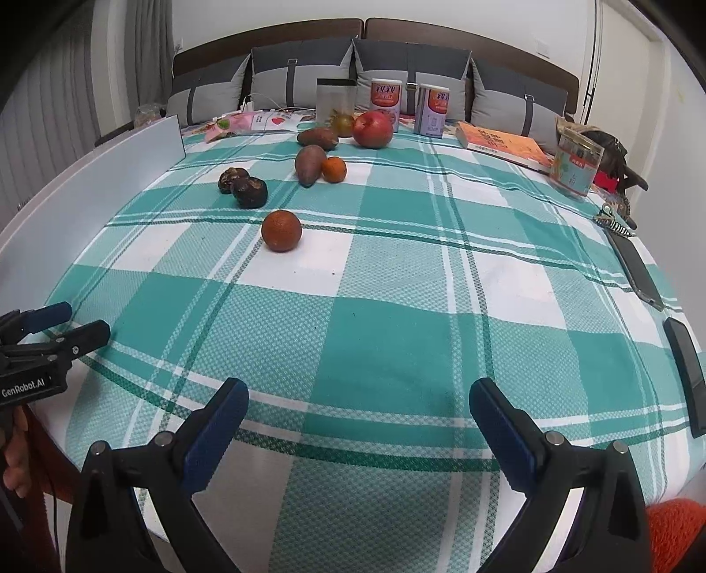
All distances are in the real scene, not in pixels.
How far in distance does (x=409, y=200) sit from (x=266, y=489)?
0.903 feet

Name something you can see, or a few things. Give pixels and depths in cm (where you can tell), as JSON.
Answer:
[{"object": "printed tin", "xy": [576, 165]}, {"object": "white box wall", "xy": [110, 176]}, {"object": "sweet potato", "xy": [309, 165], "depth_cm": 27.7}, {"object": "book", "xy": [503, 144], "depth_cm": 44.2}, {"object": "greenish fruit", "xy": [343, 124], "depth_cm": 41.3}, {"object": "orange", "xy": [281, 230], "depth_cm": 18.9}]

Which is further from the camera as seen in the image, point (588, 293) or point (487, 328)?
point (588, 293)

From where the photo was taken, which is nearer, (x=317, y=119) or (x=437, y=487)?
(x=437, y=487)

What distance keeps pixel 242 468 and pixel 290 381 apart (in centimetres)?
5.3

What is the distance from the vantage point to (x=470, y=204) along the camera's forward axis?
0.903 ft

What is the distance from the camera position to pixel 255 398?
0.127 metres

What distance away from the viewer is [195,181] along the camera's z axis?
0.313 metres

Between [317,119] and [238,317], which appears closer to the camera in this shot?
[238,317]

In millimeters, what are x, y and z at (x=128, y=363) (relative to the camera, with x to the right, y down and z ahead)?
(-152, 41, 129)

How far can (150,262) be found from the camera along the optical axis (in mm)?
195

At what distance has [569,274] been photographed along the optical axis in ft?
0.673

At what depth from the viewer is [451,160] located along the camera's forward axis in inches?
14.92

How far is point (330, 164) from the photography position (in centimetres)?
27.5

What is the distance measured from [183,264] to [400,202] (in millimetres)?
217

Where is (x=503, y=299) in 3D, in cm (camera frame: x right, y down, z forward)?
(10.8, -0.3, 18.0)

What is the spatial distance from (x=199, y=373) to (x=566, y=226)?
416 millimetres

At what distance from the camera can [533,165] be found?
0.420 m
